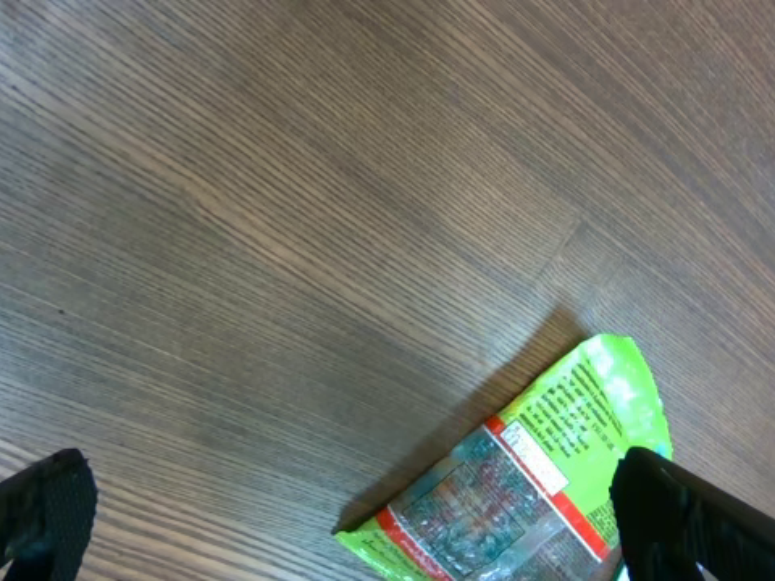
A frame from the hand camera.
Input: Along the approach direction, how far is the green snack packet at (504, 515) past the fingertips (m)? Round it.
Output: 0.12 meters.
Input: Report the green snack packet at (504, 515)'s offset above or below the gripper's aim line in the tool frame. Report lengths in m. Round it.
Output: Down by 0.15 meters.
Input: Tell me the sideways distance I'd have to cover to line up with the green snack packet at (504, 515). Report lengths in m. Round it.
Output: Right by 0.08 meters.
